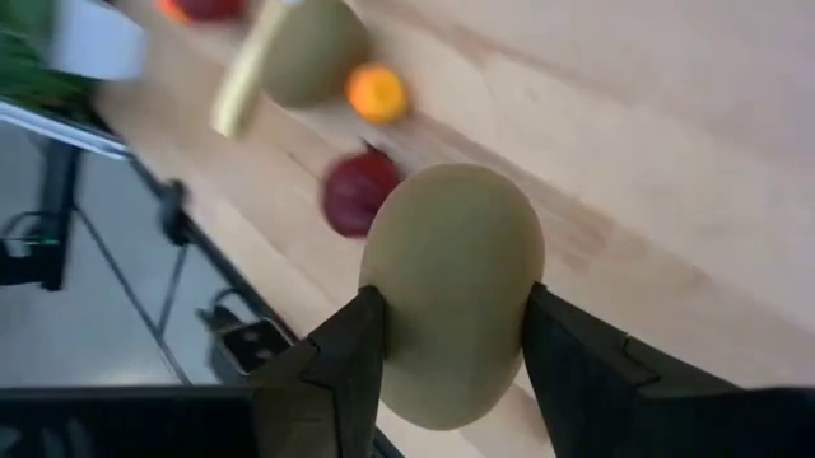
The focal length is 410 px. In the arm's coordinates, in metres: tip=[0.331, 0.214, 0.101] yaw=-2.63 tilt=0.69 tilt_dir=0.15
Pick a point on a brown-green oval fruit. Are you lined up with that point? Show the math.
Brown-green oval fruit: at (452, 291)
Spot straight below the gripper: (449, 300)
Offset right in the picture ≈ 0.010 m
Offset up in the picture ≈ 0.007 m
Picture right, in the arm's axes = (cos(yaw), sin(yaw)) = (cos(-2.63), sin(-2.63)) = (-0.872, -0.490)
Picture up, in the arm's axes = (-sin(yaw), cos(yaw)) = (0.490, -0.872)
Move = offset right × picture right + offset up × picture up = 0.010 × (-0.872, -0.490) + 0.007 × (0.490, -0.872) = (-0.005, -0.011) m
New position = tip + move = (0.331, 0.214) + (-0.005, -0.011) = (0.326, 0.203) m
Length of the move = √((-0.005)² + (-0.011)²) = 0.012 m
Lined up (within 0.02 m)? 0.012 < 0.02, so yes
